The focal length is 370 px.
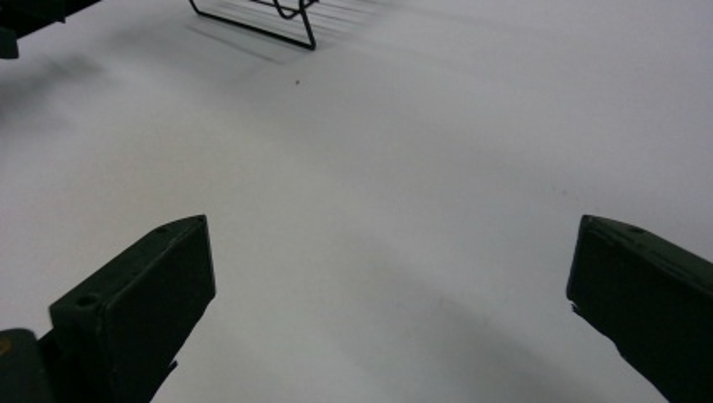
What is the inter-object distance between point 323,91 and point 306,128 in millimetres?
40

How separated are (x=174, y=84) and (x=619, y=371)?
0.349 meters

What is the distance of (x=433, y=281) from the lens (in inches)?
6.17

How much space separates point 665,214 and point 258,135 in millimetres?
223

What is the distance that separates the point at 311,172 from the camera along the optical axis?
21.3 centimetres

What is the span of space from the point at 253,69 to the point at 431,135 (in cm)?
17.3

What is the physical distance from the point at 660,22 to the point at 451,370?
0.869 feet

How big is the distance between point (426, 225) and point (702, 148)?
0.136 metres

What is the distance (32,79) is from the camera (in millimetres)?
377

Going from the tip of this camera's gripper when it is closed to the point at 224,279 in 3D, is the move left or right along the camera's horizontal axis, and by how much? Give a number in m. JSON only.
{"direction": "left", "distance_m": 0.073}

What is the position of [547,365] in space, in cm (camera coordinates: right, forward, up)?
(6.8, 12.9, -5.8)

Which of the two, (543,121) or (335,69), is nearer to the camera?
(543,121)

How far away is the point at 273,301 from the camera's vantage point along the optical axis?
165 mm

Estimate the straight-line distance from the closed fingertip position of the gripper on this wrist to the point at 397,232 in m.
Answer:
0.064

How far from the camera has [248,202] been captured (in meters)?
0.208

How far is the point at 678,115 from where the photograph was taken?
7.36 inches

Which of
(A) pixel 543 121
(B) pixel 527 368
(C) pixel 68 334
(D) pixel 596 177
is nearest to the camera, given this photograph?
(C) pixel 68 334

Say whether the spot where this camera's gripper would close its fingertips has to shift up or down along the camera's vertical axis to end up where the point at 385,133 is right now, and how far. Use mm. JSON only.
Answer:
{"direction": "up", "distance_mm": 50}

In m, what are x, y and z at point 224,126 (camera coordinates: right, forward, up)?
(-0.093, 0.259, 0.054)

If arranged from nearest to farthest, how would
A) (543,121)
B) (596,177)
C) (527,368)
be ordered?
(527,368) → (596,177) → (543,121)

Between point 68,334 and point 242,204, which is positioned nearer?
point 68,334

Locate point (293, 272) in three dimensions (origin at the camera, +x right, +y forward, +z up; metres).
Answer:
(-0.029, 0.173, -0.033)

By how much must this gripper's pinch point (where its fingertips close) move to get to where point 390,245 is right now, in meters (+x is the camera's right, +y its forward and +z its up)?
(0.008, 0.060, -0.012)

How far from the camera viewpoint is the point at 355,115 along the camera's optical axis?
238 millimetres

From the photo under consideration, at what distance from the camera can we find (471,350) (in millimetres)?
137

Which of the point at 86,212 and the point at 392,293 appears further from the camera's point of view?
the point at 86,212

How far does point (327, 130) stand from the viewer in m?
0.234
